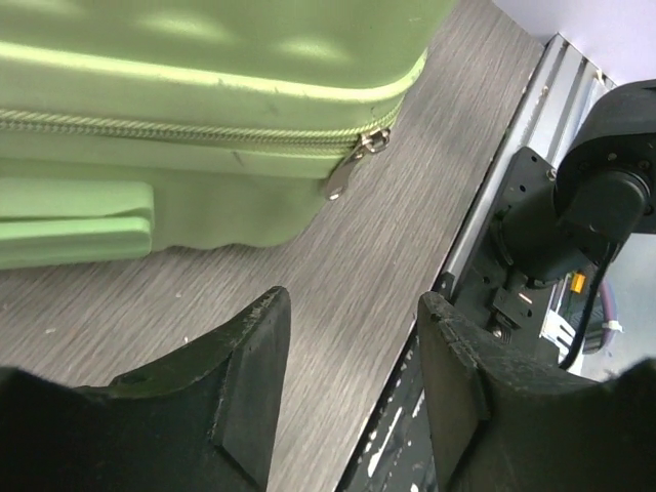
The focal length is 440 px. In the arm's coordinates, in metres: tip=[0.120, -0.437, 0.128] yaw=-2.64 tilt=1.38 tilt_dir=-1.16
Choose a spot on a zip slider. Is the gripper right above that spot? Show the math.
Zip slider: pixel (374, 140)
Spot straight below the gripper: (273, 367)
Gap right in the image ~ -0.005 m (measured parallel to the ground, though from here the point appears right of the landing spot)
Gap up in the image ~ 0.044 m
Image right, in the arm's axes = (cos(yaw), sin(yaw)) = (cos(-2.64), sin(-2.64)) = (-0.877, -0.481)
Image up, in the arm's axes = (-sin(yaw), cos(yaw)) = (0.481, -0.877)
Move = gap right * image right + gap up * image up = -0.005 * (-0.877, -0.481) + 0.044 * (0.481, -0.877) = (0.026, -0.036) m
Goal = tip + move = (0.120, -0.437) + (0.026, -0.036) = (0.146, -0.473) m
Distance to move = sqrt(0.026**2 + (-0.036)**2) = 0.044 m
Lined up (within 0.02 m)? 0.044 >= 0.02, so no
